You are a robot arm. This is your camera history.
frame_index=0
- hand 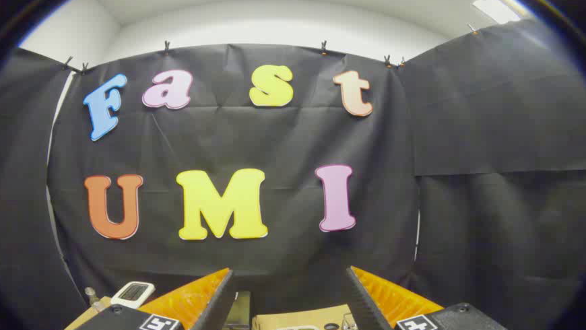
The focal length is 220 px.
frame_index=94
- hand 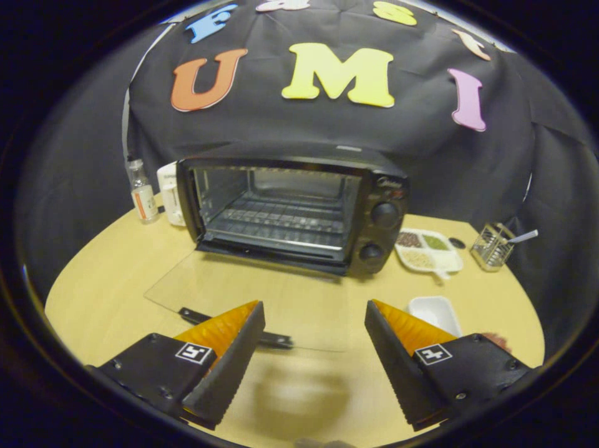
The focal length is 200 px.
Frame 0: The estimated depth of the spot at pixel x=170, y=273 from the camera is 63.3 cm.
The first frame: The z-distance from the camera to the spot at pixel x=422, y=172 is 86.5 cm.
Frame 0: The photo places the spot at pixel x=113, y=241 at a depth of 59.4 cm.
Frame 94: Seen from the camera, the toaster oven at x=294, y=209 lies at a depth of 44.3 cm.
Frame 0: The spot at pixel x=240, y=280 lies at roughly 68.8 cm from the camera.
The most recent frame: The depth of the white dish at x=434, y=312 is 20.6 cm.
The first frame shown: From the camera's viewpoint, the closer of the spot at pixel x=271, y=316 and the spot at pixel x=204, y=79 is the spot at pixel x=271, y=316.
